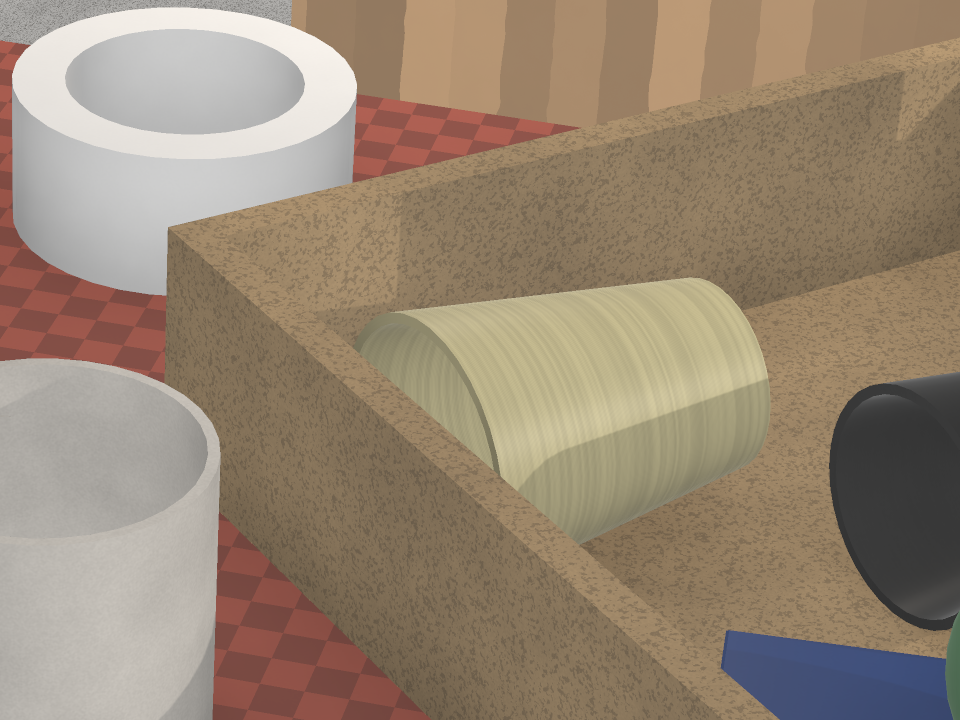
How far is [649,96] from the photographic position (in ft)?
8.183

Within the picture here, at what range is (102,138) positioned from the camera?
3.612 feet

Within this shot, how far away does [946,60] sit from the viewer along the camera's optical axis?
1.123 meters

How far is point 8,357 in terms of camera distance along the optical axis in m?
1.078

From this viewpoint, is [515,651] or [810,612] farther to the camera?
[810,612]

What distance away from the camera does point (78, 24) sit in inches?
46.05

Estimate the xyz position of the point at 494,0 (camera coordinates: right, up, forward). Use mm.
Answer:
(10, 249, 2483)

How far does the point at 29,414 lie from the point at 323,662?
0.111 metres

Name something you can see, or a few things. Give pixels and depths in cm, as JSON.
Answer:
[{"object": "cup", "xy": [588, 392], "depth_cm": 94.9}]

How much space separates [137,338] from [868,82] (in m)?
0.238

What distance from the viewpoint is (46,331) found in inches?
43.02

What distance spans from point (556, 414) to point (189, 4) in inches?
99.23

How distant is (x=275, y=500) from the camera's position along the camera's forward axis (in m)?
0.980

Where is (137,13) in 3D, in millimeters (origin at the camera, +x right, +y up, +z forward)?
(-113, 114, 1180)

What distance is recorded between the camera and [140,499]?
2.973 ft

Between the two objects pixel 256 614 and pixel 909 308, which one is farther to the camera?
pixel 909 308

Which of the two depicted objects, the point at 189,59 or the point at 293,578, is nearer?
the point at 293,578
